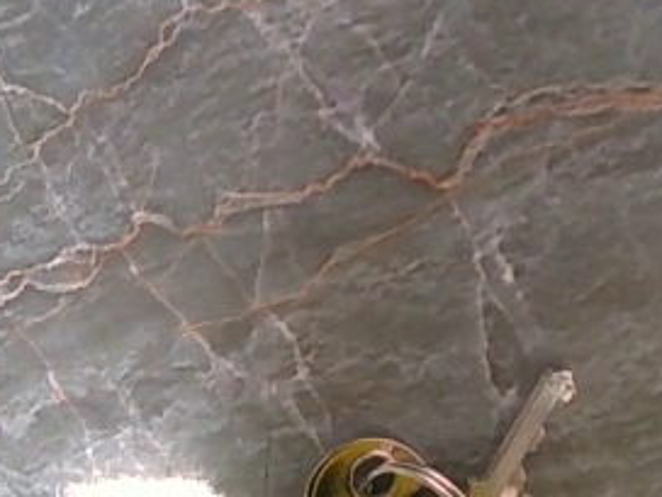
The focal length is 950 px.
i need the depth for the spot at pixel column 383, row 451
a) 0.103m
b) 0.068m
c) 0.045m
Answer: a) 0.103m
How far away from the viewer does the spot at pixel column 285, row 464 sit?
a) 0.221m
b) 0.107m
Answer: b) 0.107m
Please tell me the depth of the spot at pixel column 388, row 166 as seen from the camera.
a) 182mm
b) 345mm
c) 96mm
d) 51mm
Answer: c) 96mm
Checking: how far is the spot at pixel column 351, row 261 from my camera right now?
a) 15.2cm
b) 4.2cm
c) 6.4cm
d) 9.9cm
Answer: d) 9.9cm
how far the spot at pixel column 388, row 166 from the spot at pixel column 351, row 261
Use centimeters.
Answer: 1.1cm.
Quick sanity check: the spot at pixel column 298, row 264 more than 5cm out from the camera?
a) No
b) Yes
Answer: b) Yes
